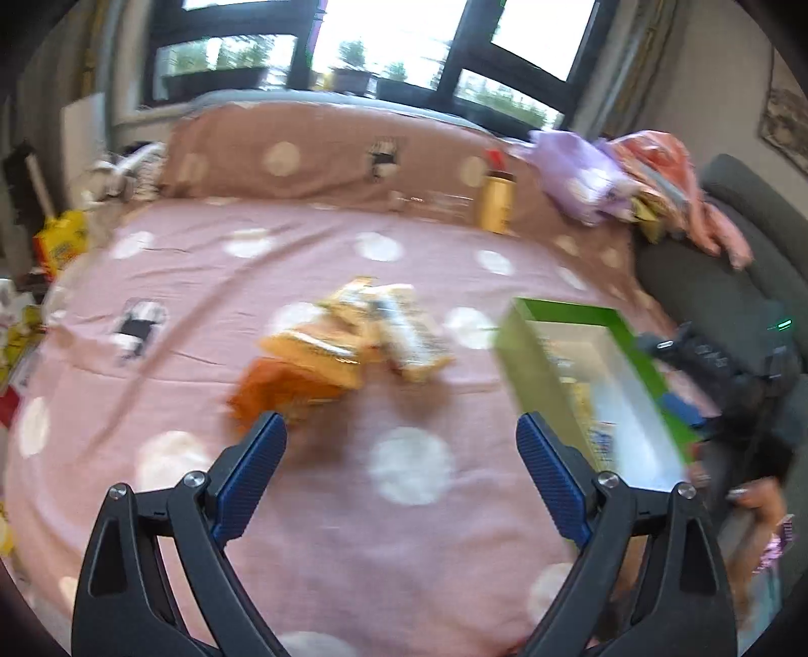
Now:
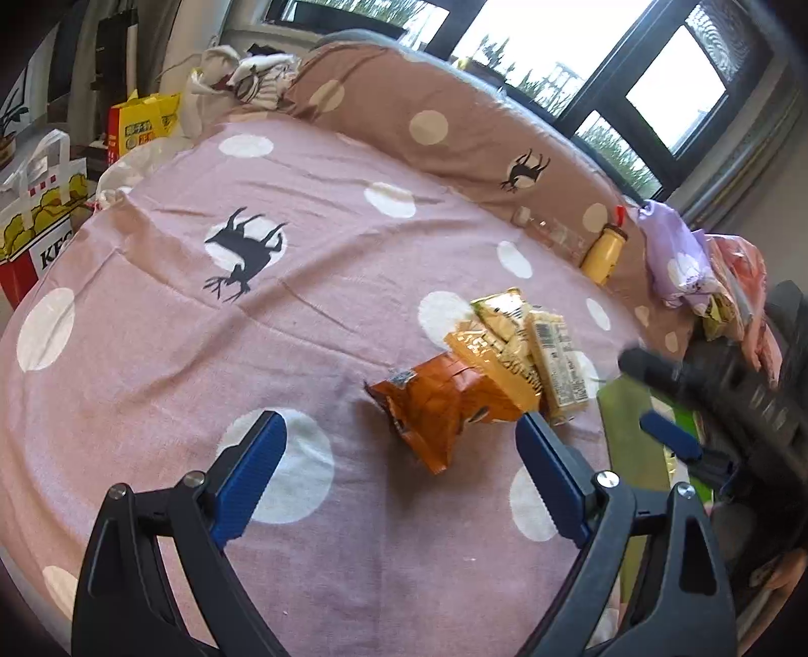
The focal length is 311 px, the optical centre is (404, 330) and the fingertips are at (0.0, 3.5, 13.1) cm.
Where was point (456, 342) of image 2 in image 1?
[268, 345]
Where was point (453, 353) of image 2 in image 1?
[263, 355]
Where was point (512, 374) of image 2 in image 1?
[319, 356]
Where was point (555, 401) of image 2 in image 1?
[401, 366]
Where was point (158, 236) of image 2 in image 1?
[82, 342]
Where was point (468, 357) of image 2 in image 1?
[275, 354]
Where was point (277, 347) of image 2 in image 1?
[165, 392]
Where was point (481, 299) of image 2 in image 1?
[325, 298]
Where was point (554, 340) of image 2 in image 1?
[393, 311]
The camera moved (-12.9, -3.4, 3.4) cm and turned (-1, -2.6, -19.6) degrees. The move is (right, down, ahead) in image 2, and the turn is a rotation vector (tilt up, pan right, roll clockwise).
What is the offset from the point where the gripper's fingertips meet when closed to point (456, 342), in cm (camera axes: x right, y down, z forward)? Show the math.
In image 1: (268, 345)
Lens distortion: small
With the camera's turn undone = (268, 345) rotated by (1, 2.6, 19.6) degrees = (288, 296)
Shift in x = 288 − 456 = -168 px
Pixels from centre = 288 − 404 = -116 px
Depth = (focal length × move right − pixels from centre × move ahead) ÷ shift = (311 × (-12.9) − (-116) × 3.4) ÷ (-168) = (-4011.9 − (-394.4)) ÷ (-168) = -3617.5 ÷ (-168) = 21.5 cm
Right of the camera = (x − centre x) × depth ÷ focal length = (456 − 404) × 21.5 ÷ 311 = 3.6 cm
Down from the camera = (y − centre y) × depth ÷ focal length = (342 − 330) × 21.5 ÷ 311 = 0.8 cm
From the fingertips = (right, down, depth) − fingertips = (3.6, 0.8, 21.5) − (0.0, 3.5, 13.1) = (3.6, -2.7, 8.4) cm
If I closed now, would that point be between the fingertips? no
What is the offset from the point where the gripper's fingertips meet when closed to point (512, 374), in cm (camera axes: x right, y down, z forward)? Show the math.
In image 1: (319, 356)
Lens distortion: small
With the camera's turn undone = (319, 356) rotated by (1, 2.6, 19.6) degrees = (331, 323)
Shift in x = 331 − 512 = -181 px
Pixels from centre = 331 − 404 = -73 px
Depth = (focal length × move right − pixels from centre × move ahead) ÷ shift = (311 × (-12.9) − (-73) × 3.4) ÷ (-181) = (-4011.9 − (-248.2)) ÷ (-181) = -3763.7 ÷ (-181) = 20.8 cm
Right of the camera ≈ 7.6 cm
Down from the camera ≈ 3.1 cm
From the fingertips = (right, down, depth) − fingertips = (7.6, 3.1, 20.8) − (0.0, 3.5, 13.1) = (7.6, -0.4, 7.7) cm
If I closed now, would that point be between the fingertips? no
